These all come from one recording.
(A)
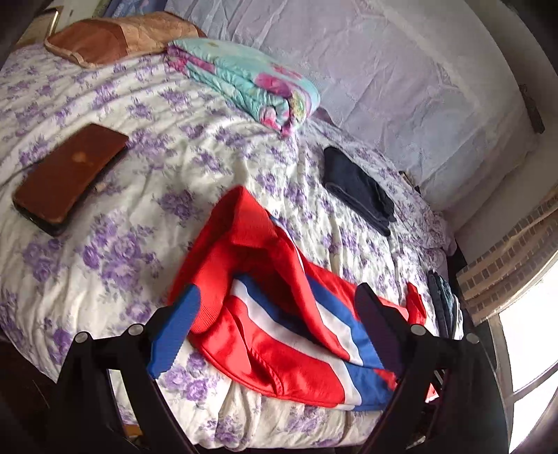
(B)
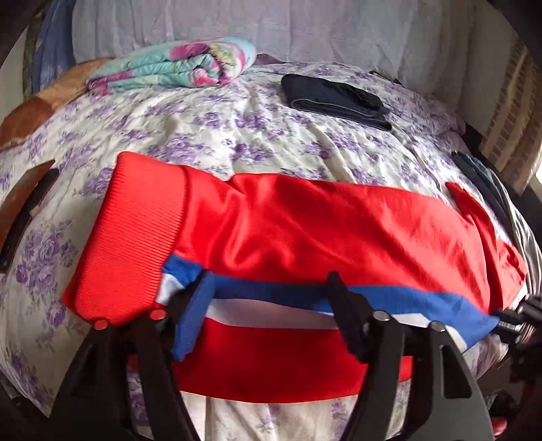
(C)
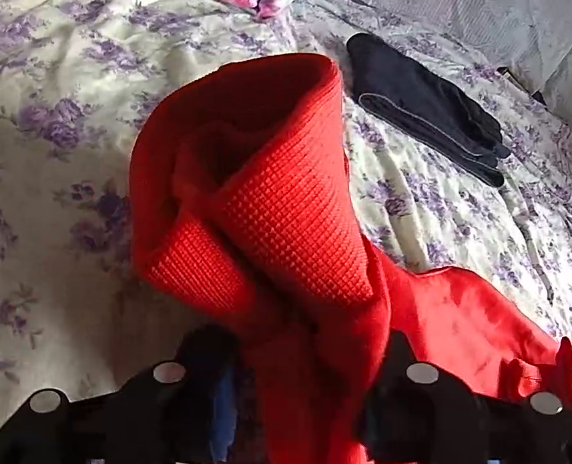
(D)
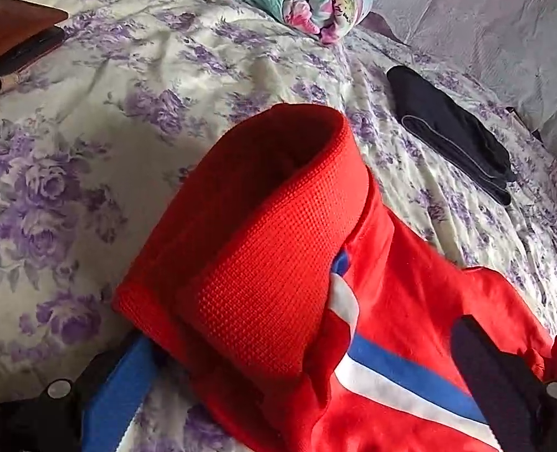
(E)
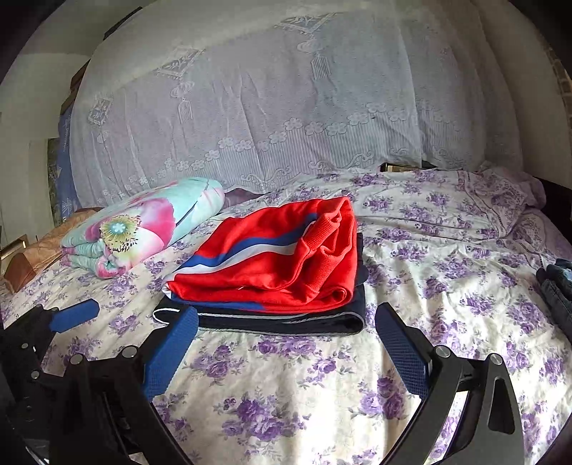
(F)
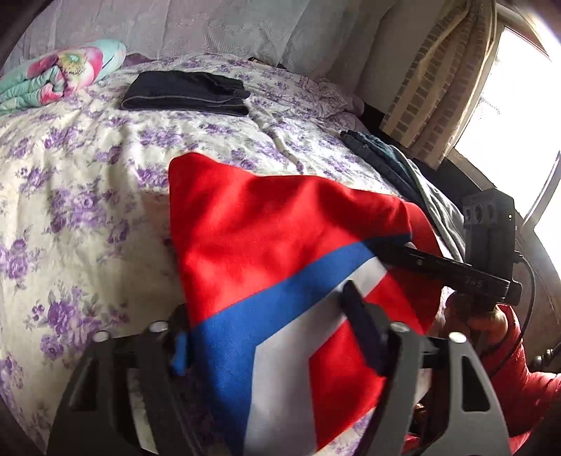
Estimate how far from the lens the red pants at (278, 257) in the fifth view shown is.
251 mm.
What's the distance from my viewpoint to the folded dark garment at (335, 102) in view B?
398 mm.
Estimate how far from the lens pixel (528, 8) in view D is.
567 mm.
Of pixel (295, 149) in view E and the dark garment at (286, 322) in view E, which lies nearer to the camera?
The dark garment at (286, 322) in view E.
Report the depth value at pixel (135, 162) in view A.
209 mm.
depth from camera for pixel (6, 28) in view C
211 mm.
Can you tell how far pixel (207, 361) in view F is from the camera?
72 mm.
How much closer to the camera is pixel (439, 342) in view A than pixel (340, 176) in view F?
295 mm.
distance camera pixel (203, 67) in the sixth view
513 mm.
